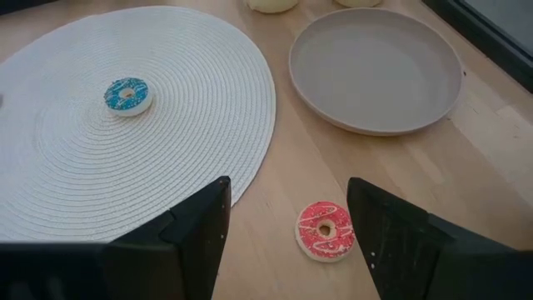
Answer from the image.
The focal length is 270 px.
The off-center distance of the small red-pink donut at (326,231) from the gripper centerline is 3.9 centimeters right.
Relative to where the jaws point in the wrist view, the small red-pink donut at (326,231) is 8.6 centimeters down.
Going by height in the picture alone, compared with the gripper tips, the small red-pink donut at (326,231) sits lower.
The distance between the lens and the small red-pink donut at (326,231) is 22.4 centimeters.
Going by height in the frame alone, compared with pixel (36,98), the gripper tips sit lower.
